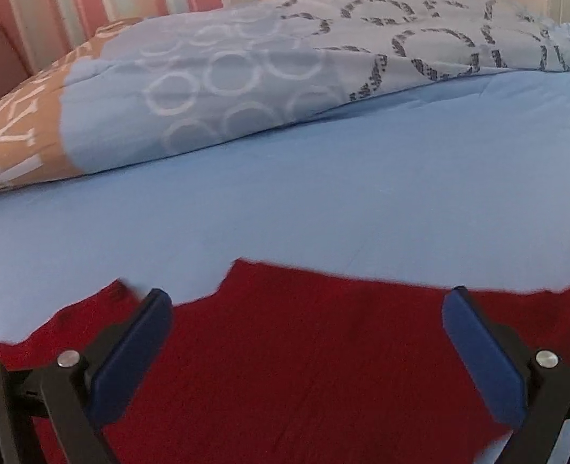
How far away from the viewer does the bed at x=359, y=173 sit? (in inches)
15.6 inches

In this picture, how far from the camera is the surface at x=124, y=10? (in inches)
42.6 inches

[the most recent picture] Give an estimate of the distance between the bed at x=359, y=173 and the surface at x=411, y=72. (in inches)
8.7 inches

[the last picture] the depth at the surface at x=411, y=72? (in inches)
18.0 inches

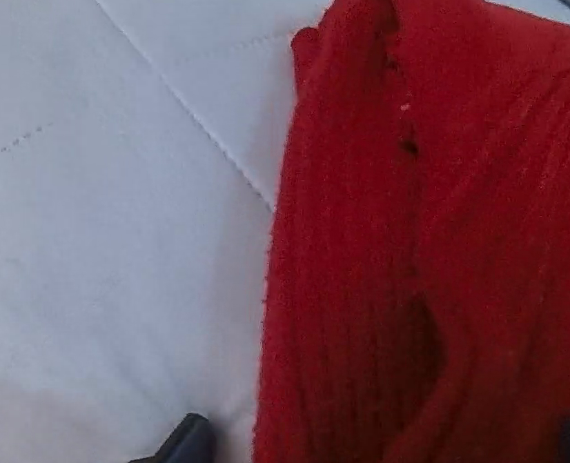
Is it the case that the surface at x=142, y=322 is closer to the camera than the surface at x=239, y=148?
yes

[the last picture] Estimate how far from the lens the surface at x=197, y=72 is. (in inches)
6.9 inches

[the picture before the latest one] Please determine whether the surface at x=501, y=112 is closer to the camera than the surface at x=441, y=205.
no

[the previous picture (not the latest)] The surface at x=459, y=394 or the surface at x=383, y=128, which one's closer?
the surface at x=459, y=394

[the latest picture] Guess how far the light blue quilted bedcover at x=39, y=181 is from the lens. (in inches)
5.2 inches

